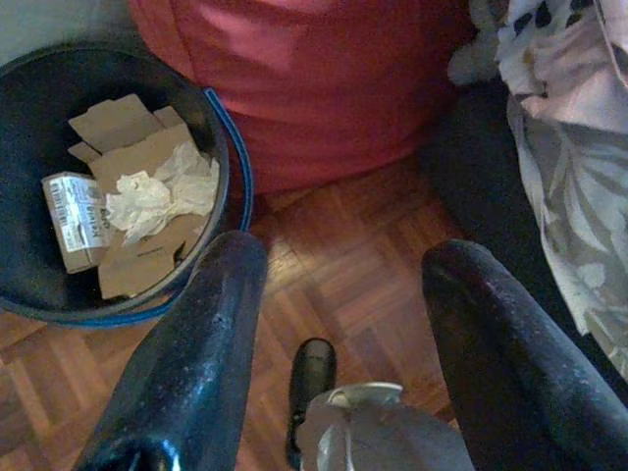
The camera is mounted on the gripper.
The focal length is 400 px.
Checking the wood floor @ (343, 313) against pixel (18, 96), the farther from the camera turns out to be the wood floor @ (343, 313).
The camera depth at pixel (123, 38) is 17 inches.
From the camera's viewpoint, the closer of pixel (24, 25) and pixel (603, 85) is pixel (603, 85).
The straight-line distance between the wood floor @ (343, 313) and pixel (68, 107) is 19 inches.
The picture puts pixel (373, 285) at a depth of 26 inches.
